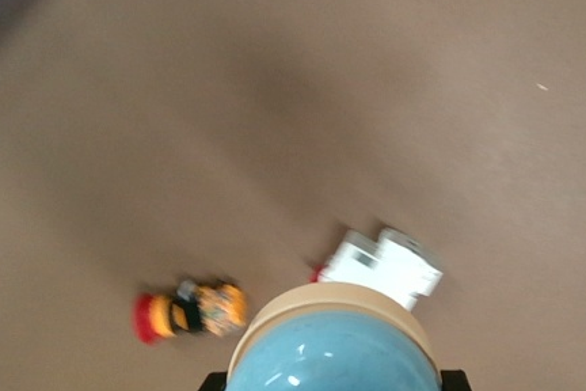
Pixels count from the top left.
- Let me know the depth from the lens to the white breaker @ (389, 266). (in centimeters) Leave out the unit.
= 36.2
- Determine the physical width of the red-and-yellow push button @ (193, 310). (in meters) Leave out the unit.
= 0.040
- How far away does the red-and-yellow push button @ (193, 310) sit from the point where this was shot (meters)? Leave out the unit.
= 0.387
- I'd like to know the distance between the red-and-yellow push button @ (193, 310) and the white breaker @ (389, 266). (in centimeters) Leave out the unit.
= 15.0
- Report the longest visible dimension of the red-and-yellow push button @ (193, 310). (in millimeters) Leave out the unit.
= 85
